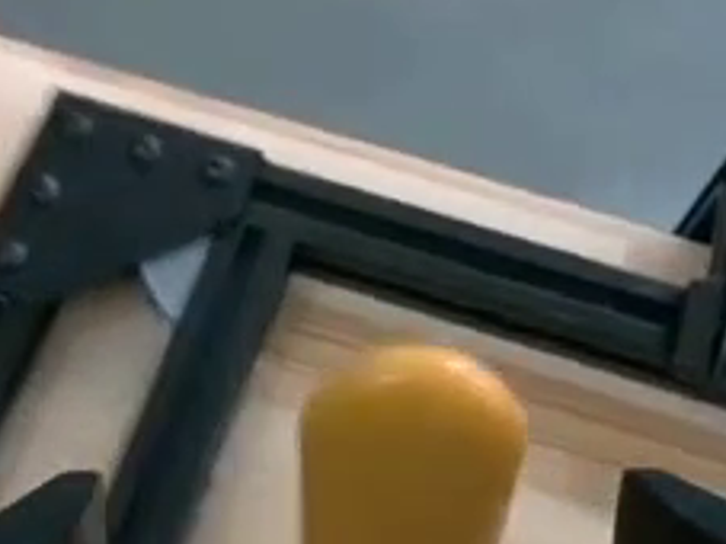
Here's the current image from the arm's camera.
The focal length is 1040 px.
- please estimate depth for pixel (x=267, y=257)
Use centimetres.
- 27.5 cm.
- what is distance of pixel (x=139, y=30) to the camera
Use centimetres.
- 148.8 cm.
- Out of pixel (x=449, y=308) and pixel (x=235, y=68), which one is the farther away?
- Pixel (x=235, y=68).
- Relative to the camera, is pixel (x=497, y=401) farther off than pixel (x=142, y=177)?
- No.
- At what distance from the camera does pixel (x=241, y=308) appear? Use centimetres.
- 27.0 cm.
